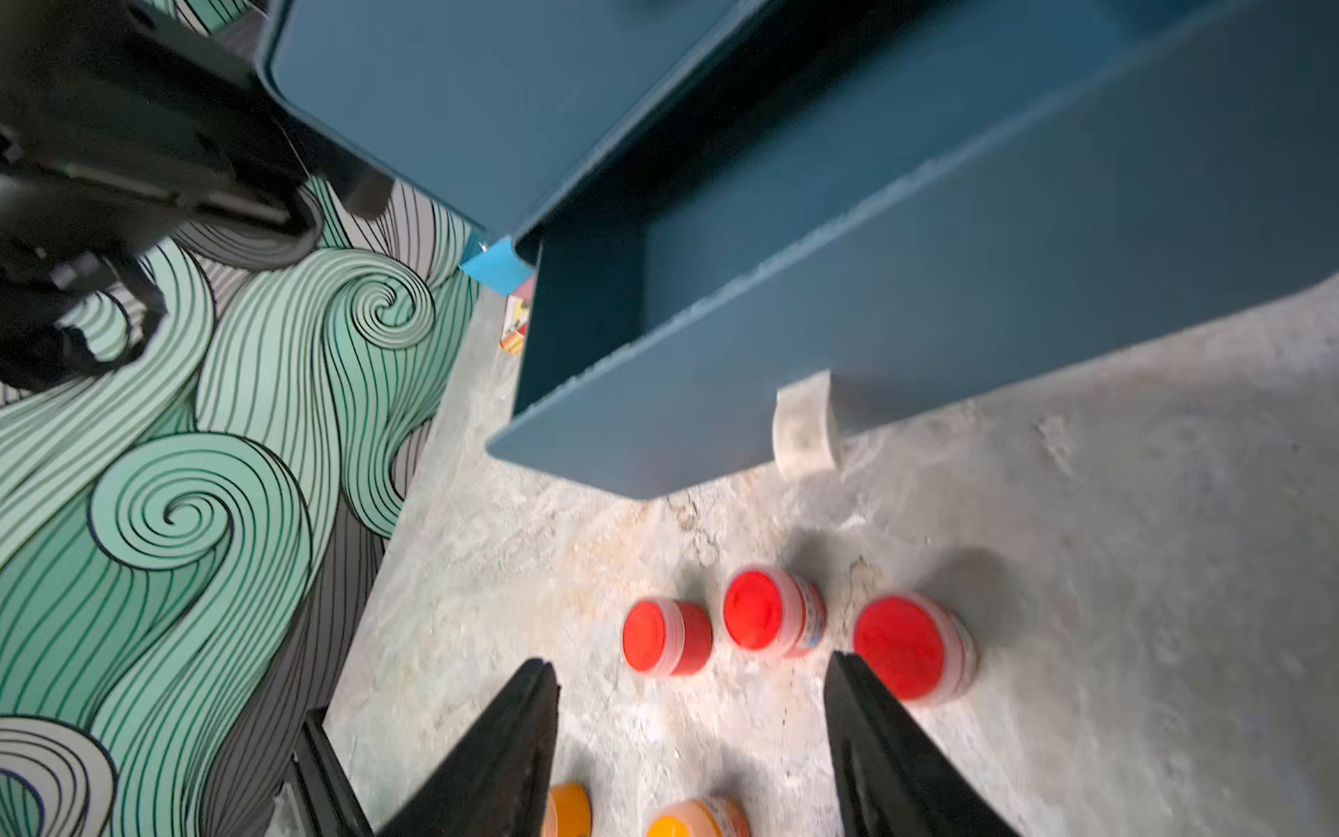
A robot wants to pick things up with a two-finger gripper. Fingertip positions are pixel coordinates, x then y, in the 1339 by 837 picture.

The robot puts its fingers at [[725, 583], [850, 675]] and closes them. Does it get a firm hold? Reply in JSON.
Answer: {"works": true}

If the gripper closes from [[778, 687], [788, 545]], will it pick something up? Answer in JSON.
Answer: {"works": true}

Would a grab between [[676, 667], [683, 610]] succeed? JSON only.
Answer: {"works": false, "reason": "too_narrow"}

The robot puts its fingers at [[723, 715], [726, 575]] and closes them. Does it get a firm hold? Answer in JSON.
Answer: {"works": false, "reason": "slips"}

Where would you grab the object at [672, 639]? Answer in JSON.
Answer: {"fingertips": [[676, 705], [683, 577]]}

